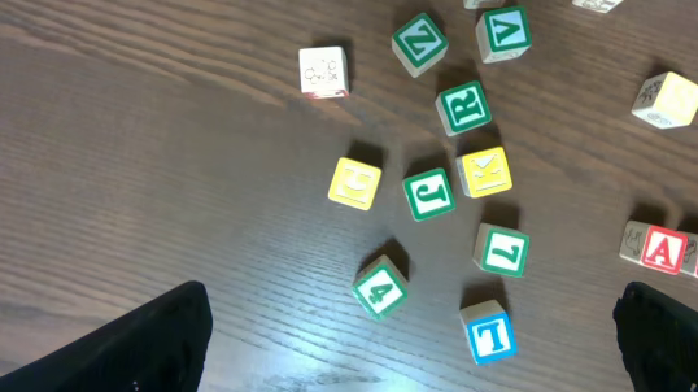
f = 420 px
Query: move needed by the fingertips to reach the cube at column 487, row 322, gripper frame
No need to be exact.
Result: Right: 5 cm, then down: 16 cm, then forward: 14 cm.
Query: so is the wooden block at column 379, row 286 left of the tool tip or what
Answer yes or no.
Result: Yes.
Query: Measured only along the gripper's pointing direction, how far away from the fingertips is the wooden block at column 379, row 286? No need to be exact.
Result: 15 cm.
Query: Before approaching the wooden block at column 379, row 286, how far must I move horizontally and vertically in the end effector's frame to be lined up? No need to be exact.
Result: Left: 2 cm, then down: 13 cm.
